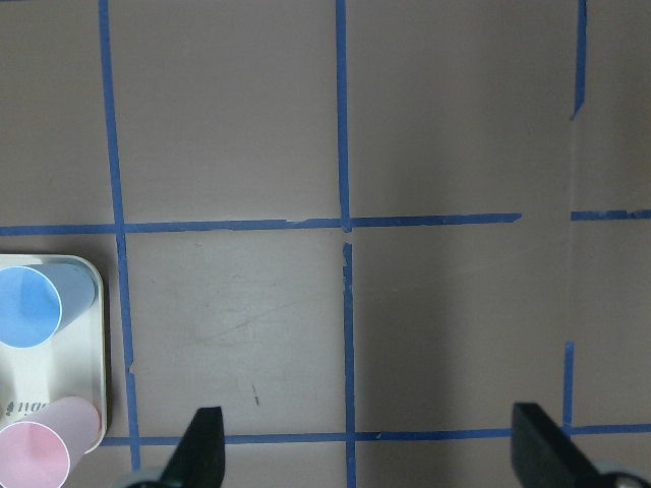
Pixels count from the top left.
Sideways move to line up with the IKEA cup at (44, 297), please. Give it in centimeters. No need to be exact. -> Best guess: 31 cm left.
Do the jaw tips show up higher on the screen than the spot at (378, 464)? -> Yes.
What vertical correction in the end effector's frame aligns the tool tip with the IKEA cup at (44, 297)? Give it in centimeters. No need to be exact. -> You'd move 3 cm down.
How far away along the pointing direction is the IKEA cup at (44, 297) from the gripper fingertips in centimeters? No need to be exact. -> About 32 cm.
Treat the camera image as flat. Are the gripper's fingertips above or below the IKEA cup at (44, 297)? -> In the camera image, the gripper's fingertips are below the IKEA cup at (44, 297).
